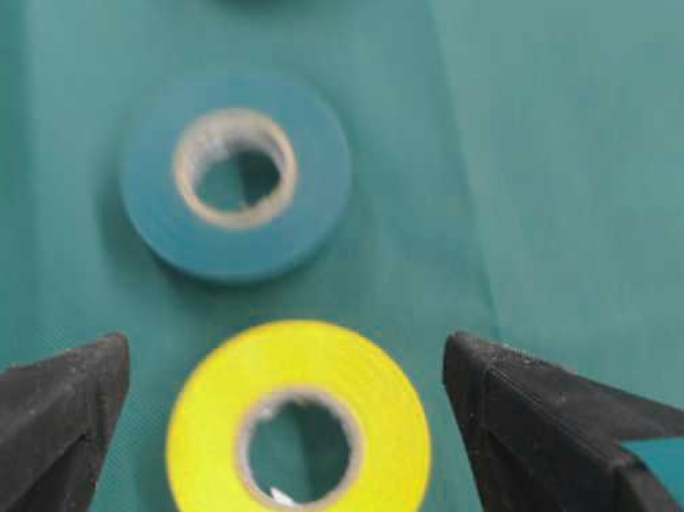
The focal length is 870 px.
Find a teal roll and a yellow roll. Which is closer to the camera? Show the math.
Teal roll: at (154, 189), depth ≈ 26.9 cm
Yellow roll: at (382, 504), depth ≈ 24.3 cm
Comparison: 24.3 < 26.9
Answer: yellow roll
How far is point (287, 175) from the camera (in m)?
0.268
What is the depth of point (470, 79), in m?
0.291
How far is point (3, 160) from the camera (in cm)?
29.2
